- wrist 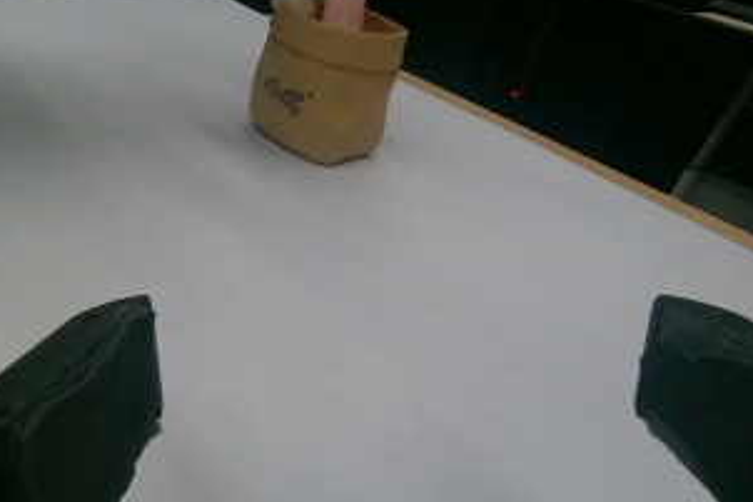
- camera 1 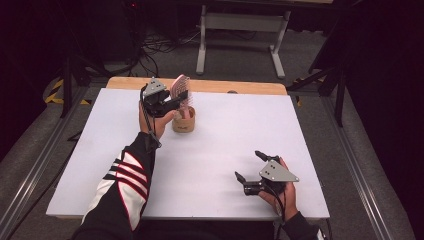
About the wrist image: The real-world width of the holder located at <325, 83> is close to 80mm.
